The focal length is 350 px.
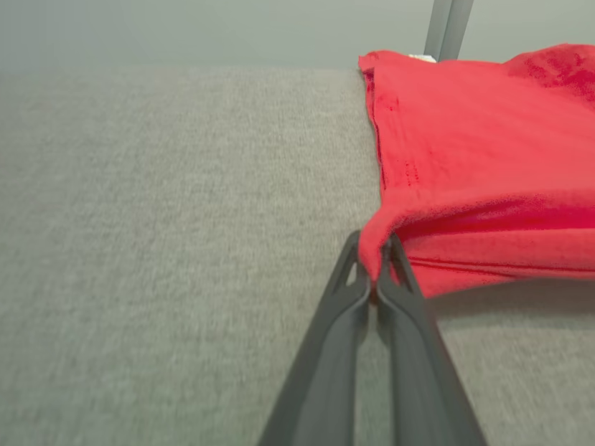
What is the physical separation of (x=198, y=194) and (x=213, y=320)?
0.062 meters

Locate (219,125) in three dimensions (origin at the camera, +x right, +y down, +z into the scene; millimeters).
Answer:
(-42, -53, 200)

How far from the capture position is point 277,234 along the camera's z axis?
14.0 cm

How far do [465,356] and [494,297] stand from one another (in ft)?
0.089

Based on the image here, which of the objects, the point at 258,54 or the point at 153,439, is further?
the point at 258,54

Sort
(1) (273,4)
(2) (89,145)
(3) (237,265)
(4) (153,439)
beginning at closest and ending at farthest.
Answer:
(4) (153,439) < (3) (237,265) < (2) (89,145) < (1) (273,4)

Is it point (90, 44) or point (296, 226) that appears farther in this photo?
point (90, 44)

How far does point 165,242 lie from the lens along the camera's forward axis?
0.460 ft

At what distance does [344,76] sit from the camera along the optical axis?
252 millimetres

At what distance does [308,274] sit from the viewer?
0.416 ft

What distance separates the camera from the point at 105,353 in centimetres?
11.1

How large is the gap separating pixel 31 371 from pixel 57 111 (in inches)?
6.26

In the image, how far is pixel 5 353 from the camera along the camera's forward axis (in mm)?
112

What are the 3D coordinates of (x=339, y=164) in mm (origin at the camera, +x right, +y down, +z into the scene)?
(21, -29, 172)

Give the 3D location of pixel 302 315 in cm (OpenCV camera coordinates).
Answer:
(0.2, 3.0, 11.6)

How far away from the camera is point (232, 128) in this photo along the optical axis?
19.8cm

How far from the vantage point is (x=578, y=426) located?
3.45 inches

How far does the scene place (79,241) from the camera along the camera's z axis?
0.142 m

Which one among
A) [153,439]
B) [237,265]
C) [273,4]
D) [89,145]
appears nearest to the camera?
[153,439]

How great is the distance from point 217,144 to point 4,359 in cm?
11.7

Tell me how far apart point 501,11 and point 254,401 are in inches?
23.99

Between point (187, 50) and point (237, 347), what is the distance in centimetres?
47.6

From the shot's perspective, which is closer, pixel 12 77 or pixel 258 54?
pixel 12 77
